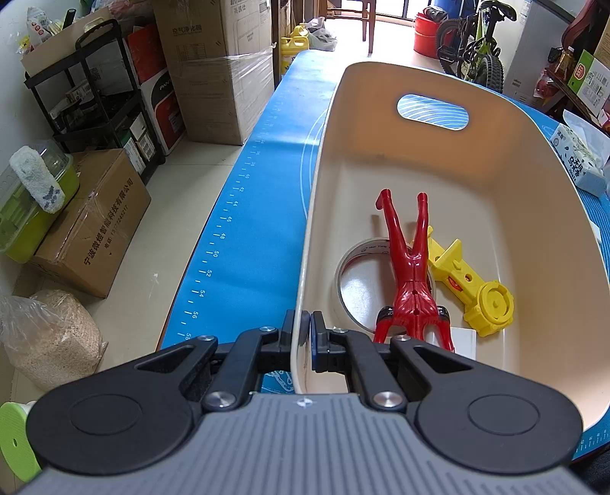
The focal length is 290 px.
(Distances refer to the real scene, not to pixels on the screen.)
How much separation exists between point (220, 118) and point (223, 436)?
3.437ft

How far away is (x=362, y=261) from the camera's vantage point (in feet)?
0.80

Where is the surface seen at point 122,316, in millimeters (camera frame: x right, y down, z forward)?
(-518, 189, 665)

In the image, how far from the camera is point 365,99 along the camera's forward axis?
0.829 feet

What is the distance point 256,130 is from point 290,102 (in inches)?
3.35

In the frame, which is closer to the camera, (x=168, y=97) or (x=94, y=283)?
(x=94, y=283)

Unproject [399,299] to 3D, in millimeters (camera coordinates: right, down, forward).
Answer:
(65, 35, 189)

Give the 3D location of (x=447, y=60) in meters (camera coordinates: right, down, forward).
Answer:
(0.547, -0.735, 0.832)

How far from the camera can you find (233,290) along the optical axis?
0.23m

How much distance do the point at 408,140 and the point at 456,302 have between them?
0.589ft

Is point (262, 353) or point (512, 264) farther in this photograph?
point (512, 264)

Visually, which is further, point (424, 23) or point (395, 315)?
point (424, 23)

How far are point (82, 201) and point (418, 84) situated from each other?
2.587 feet

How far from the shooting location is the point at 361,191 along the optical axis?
0.940 ft

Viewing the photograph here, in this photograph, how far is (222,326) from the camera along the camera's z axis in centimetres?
21.6

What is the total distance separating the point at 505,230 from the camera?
24.9 centimetres

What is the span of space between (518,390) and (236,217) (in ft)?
0.86

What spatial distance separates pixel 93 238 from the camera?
2.002 ft

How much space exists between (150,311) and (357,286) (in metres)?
0.66

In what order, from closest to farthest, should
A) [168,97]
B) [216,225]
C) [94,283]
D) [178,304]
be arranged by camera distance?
[178,304] → [216,225] → [94,283] → [168,97]

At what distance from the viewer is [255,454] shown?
4.3cm

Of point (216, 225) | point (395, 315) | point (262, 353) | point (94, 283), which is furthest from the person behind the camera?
point (94, 283)

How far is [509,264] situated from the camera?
0.762 feet
